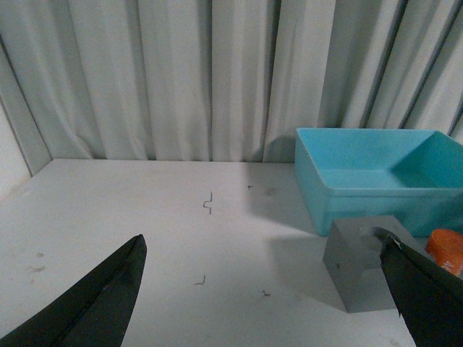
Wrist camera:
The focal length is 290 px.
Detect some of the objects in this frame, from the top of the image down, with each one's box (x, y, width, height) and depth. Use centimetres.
- gray curtain: [0, 0, 463, 162]; 56.7 cm
- gray cube: [323, 215, 104, 97]; 33.9 cm
- orange cup: [425, 229, 38, 47]; 35.4 cm

